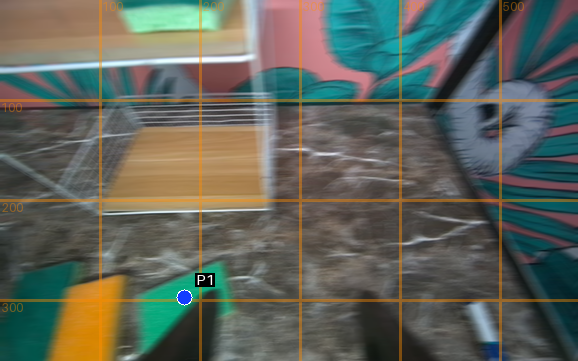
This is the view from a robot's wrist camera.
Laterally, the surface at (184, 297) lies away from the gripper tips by 5.4 in left.
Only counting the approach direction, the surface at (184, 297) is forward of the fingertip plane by 4.9 in.
